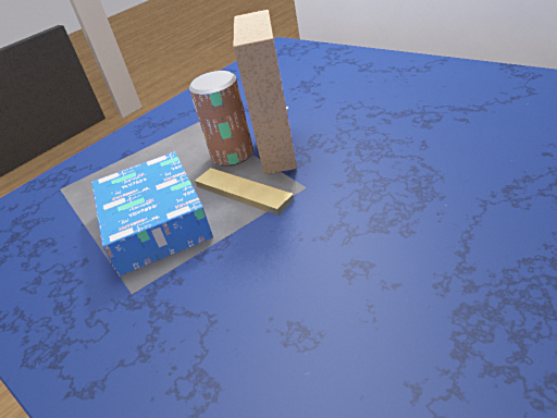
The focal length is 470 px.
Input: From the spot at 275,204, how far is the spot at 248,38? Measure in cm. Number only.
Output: 20.0
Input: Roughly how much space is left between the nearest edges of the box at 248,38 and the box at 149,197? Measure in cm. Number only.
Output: 10.1
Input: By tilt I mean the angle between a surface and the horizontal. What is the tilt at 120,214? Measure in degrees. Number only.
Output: 0
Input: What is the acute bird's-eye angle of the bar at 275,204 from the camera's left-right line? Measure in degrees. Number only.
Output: 37
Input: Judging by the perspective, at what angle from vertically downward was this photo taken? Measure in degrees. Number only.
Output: 52
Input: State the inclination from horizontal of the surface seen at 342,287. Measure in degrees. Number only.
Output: 0
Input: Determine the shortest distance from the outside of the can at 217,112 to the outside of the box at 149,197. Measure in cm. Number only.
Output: 4.9
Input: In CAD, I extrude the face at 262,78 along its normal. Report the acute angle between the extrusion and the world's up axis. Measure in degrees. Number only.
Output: 90
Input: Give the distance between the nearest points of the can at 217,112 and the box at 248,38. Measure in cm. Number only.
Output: 1.2
